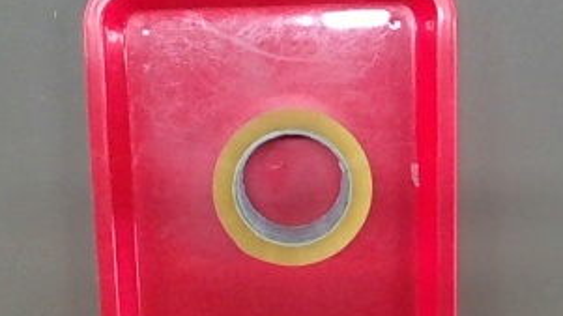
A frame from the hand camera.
**Looking at the tape @ (274, 242), how wide is it?**
0.110 metres.

**From where this photo was taken, how far away is the tape @ (274, 242)?**
0.511 metres.

